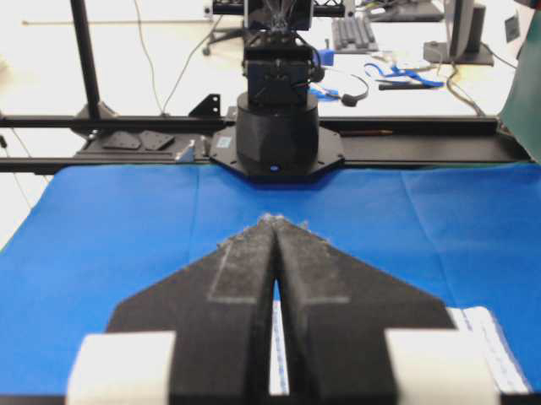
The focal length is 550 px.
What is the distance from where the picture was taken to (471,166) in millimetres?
739

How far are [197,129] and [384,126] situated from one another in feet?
0.931

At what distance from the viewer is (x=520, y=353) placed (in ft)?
1.528

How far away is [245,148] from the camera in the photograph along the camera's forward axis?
0.701m

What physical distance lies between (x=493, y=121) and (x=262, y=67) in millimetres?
393

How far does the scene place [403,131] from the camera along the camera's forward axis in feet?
2.708

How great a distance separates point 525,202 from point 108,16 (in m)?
2.357

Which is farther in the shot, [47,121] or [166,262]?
[47,121]

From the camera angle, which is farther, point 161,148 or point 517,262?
point 161,148

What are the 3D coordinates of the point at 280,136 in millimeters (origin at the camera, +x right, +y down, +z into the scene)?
(13, -92, 667)

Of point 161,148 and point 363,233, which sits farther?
point 161,148

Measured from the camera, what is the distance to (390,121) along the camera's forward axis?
82.2 centimetres

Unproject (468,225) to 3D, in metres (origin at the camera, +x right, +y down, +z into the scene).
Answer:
(0.226, 0.017, 0.620)

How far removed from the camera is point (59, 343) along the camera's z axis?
18.99 inches

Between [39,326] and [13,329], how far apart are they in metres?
0.023

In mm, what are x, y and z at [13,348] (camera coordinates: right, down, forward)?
(-226, 121, 477)

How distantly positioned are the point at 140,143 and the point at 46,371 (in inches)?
16.20

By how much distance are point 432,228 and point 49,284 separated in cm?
41.5

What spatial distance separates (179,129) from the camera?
2.742ft

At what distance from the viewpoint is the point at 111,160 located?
2.499ft

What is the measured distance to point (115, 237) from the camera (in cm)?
61.7
